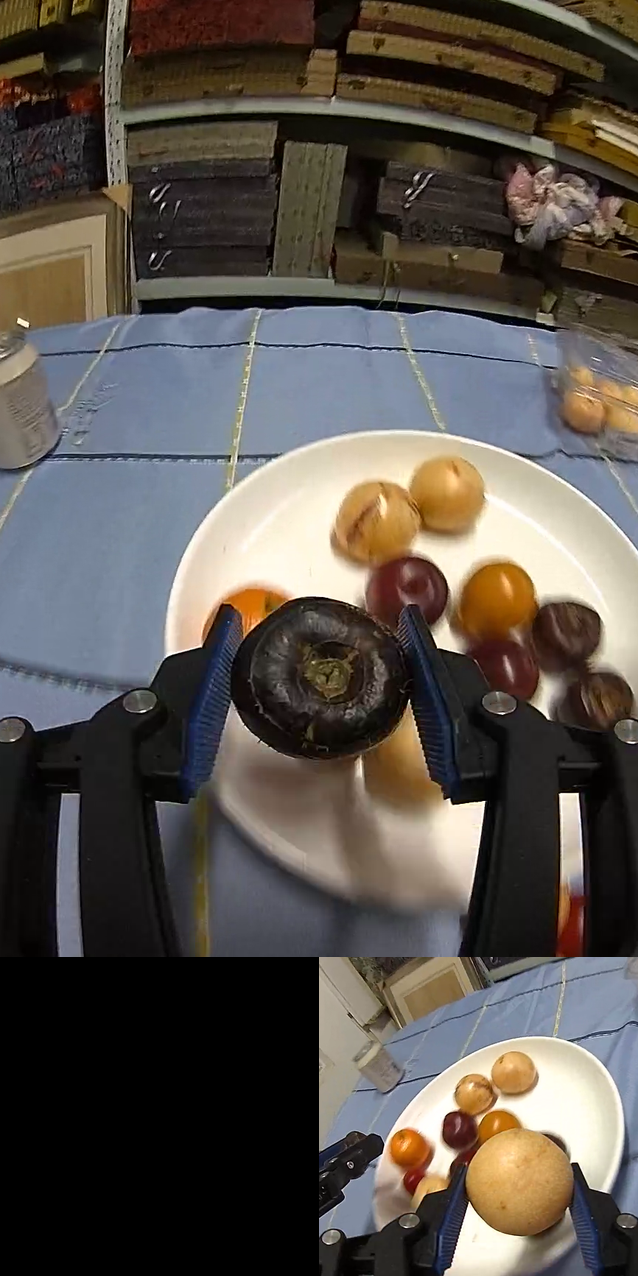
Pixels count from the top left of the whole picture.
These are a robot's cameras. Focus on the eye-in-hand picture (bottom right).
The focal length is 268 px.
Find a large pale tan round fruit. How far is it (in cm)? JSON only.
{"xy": [519, 1181], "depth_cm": 10.2}
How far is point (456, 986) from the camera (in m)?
1.232
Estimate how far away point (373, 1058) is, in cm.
42.0
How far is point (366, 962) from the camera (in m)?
1.308
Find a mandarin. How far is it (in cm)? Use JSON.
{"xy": [408, 1147], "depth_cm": 26.0}
